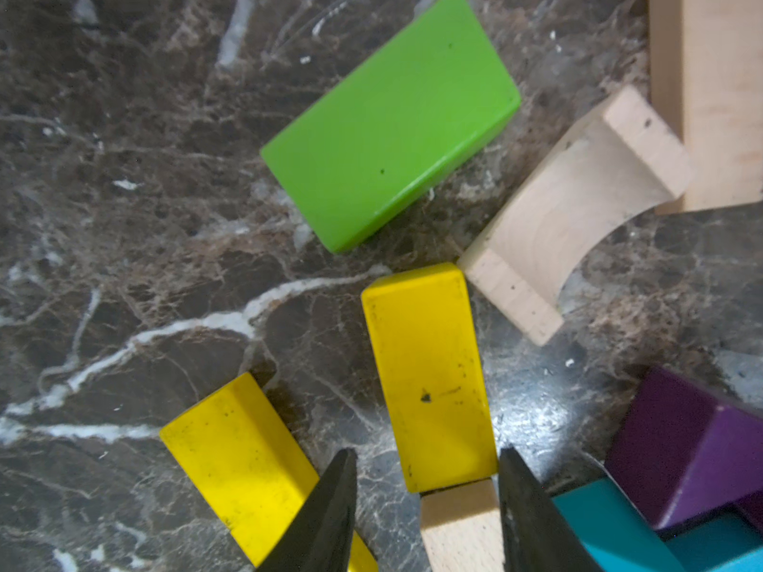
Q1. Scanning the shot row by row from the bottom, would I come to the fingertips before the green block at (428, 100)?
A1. Yes.

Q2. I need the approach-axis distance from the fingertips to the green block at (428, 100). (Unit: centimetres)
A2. Approx. 2.6 cm.

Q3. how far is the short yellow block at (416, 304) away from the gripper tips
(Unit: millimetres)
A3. Approx. 46 mm.

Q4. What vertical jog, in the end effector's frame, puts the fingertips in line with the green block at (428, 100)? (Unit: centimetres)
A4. Up: 9.0 cm.

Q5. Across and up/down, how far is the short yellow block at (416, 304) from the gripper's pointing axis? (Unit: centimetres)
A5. Left: 0.3 cm, up: 4.5 cm.

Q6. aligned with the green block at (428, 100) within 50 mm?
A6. No.

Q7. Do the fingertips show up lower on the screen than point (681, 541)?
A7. No.

